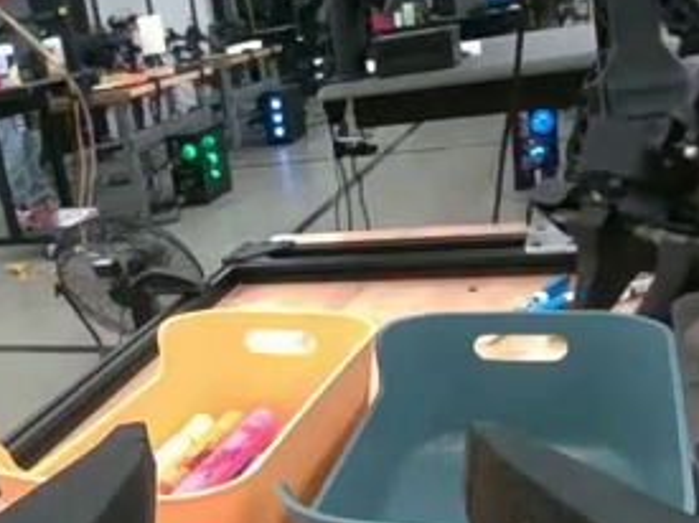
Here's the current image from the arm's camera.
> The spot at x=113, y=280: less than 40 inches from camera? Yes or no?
No.
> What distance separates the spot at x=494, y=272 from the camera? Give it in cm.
76.9 centimetres or so.
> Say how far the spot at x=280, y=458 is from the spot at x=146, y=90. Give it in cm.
About 351.7 centimetres, straight-line.
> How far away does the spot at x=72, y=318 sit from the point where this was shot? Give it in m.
Estimated at 2.945 metres.
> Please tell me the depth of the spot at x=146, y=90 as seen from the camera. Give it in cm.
Roughly 364.9 centimetres.
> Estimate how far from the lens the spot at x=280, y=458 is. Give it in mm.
356 millimetres or so.
